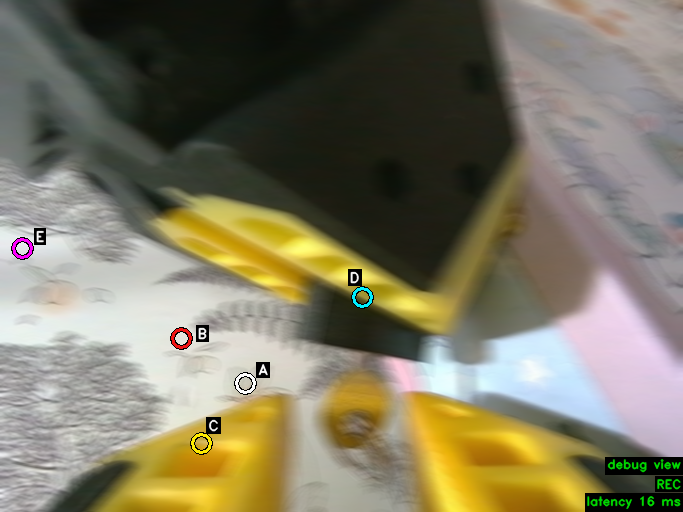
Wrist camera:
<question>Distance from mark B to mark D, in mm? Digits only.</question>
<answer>98</answer>
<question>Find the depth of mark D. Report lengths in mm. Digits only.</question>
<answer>72</answer>
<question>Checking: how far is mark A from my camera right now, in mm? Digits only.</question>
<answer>143</answer>
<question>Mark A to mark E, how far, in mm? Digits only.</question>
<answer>95</answer>
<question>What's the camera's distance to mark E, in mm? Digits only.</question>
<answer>150</answer>
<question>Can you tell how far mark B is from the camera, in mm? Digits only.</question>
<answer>146</answer>
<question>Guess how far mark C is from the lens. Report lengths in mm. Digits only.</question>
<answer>71</answer>
